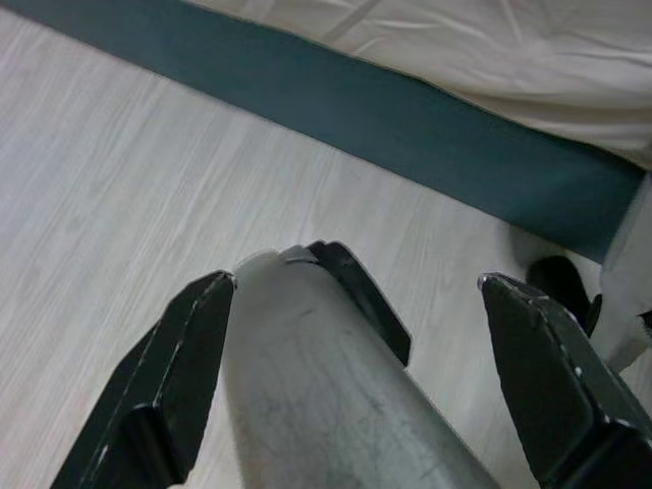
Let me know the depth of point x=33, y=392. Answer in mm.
468 mm, roughly.
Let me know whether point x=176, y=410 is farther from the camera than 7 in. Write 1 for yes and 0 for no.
0
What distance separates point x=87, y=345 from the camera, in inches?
Roughly 19.2 in.
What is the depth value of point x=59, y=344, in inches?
The camera is 19.1 in from point x=59, y=344.
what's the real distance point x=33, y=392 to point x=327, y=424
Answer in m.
roughly 0.510 m
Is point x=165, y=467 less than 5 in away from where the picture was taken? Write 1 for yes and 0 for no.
1
